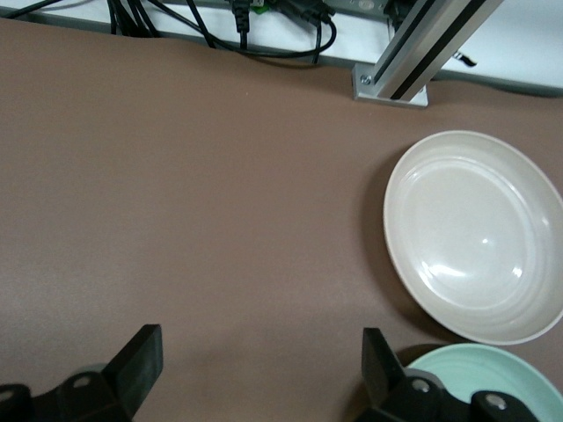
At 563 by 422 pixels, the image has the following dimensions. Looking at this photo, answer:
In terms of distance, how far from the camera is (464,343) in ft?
0.986

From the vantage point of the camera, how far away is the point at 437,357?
0.887 ft

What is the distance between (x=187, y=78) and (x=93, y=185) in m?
0.130

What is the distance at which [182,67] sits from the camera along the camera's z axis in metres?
0.322

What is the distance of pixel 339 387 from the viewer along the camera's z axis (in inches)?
10.61

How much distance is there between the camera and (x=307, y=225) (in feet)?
0.992

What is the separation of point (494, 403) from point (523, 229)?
310 mm

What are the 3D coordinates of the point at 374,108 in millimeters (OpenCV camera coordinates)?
(94, -111, 355)

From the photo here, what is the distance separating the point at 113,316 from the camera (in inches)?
9.91

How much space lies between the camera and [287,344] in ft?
0.889

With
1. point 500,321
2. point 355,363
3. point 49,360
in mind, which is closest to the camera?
point 49,360

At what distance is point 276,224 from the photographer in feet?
0.974

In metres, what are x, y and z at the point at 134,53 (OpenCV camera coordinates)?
(-0.140, -0.151, 0.316)

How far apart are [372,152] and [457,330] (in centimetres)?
17.7

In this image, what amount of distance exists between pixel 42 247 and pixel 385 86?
1.080 ft

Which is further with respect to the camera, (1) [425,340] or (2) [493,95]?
(2) [493,95]

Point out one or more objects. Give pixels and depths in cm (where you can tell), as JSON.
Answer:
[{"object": "beige-pink plate", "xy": [479, 232], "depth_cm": 33.3}, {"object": "green plate", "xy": [501, 387]}]

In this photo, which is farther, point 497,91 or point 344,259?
point 497,91
